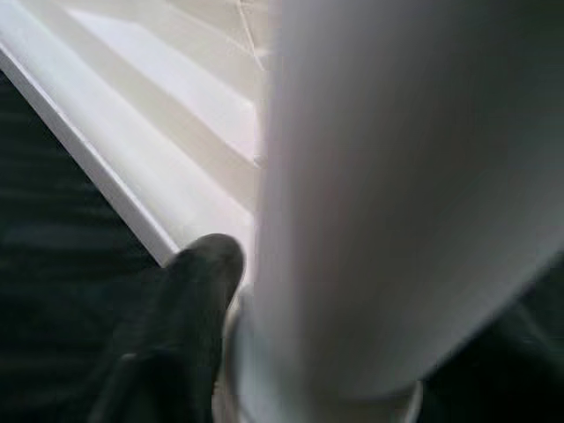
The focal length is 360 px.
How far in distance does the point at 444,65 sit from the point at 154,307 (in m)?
0.08

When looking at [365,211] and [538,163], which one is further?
[538,163]

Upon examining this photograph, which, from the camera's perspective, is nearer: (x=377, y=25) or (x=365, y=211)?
(x=365, y=211)

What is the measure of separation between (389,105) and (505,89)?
30 mm

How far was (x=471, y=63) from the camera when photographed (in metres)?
0.08

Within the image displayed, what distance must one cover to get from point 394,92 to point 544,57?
0.04m

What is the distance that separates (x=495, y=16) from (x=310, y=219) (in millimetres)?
65

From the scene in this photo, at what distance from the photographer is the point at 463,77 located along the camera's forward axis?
0.277 feet

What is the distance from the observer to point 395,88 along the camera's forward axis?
3.22 inches

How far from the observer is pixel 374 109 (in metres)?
0.07

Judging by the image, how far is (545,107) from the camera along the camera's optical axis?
0.273ft

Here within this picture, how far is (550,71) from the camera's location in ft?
0.27

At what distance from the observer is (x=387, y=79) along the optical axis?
0.08m

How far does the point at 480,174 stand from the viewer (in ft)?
0.29

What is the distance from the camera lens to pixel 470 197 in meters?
0.09

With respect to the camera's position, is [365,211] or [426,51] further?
[426,51]

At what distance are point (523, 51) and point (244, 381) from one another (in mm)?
96

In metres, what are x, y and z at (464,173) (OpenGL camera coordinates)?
(0.046, 0.008, -0.088)

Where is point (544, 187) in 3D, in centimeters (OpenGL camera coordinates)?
(7.0, 0.5, -9.4)

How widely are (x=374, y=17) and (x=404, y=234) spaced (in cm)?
5.7

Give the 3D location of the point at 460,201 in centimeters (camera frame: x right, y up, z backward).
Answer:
(4.6, 0.1, -9.0)
